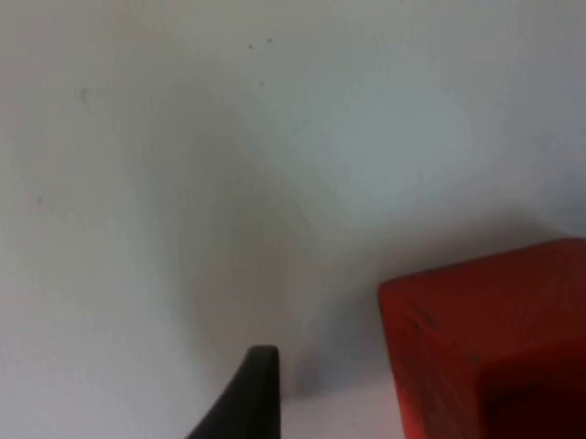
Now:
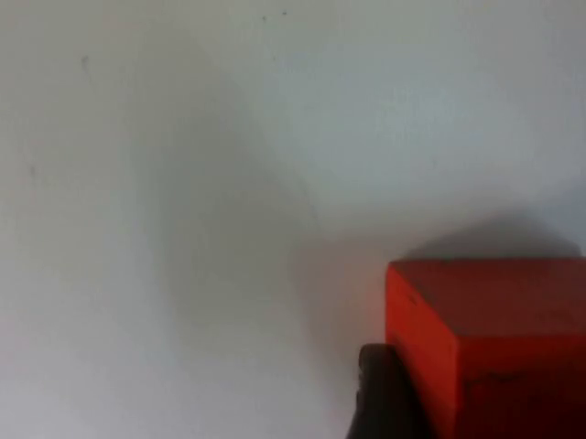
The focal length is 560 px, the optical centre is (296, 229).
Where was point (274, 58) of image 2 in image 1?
[271, 96]
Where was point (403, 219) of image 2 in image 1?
[401, 242]
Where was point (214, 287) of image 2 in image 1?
[223, 313]
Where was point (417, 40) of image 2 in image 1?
[405, 74]
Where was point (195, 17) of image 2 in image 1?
[197, 63]
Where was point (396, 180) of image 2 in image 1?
[393, 205]
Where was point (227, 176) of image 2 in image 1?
[232, 208]
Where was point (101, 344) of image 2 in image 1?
[118, 371]
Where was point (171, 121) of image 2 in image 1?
[178, 159]
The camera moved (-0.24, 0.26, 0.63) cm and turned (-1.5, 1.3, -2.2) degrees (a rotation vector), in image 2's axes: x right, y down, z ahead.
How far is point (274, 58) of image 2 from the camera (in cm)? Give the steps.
In image 1: (271, 96)
Lens distortion: small
Corrected for the turn = (271, 96) rotated by (1.5, -1.3, 2.2) degrees = (263, 79)
Disparity in y = 79 - 58 = 21 px
Pixels from centre = 79 - 229 = -150 px
Depth = (focal length * move down - pixels from centre * move ahead) / disparity = (560 * 0.26 - (-150) * 0.63) / 21 = (145.6 - (-94.5)) / 21 = 240.1 / 21 = 11.4 cm
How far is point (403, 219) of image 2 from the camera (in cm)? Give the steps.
In image 1: (401, 242)
Lens distortion: small
Corrected for the turn = (401, 242) rotated by (1.5, -1.3, 2.2) degrees = (388, 231)
Disparity in x = 388 - 403 = -15 px
Pixels from centre = 388 - 296 = 92 px
Depth = (focal length * move right - pixels from centre * move ahead) / disparity = (560 * (-0.24) - 92 * 0.63) / (-15) = (-134.4 - 57.96) / (-15) = -192.36 / (-15) = 12.8 cm
